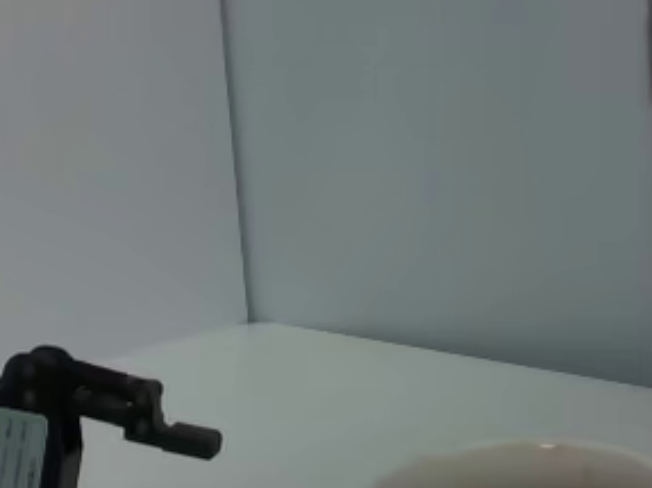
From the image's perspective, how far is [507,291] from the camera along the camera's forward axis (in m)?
0.873

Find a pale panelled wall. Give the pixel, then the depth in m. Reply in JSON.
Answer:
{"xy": [455, 32], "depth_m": 0.866}

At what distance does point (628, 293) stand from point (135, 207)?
0.378 metres

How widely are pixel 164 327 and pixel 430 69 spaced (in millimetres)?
294

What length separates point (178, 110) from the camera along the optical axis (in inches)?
40.14

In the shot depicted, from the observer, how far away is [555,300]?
33.27 inches

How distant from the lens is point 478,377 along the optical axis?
2.775ft

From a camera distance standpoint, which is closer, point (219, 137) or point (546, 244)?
point (546, 244)

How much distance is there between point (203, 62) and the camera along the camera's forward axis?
3.373ft

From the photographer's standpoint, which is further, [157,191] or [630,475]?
[157,191]

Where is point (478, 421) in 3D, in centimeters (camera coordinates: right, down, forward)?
(8.3, 9.7, 74.9)

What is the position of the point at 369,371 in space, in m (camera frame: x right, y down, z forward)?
(0.028, 0.082, 0.883)

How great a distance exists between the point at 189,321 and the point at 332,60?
0.763 ft

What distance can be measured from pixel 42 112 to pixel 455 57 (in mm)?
291

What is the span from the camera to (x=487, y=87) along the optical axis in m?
0.855

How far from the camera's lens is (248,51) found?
3.354 ft

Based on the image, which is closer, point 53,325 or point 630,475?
point 630,475

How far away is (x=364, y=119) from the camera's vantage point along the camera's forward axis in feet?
3.094
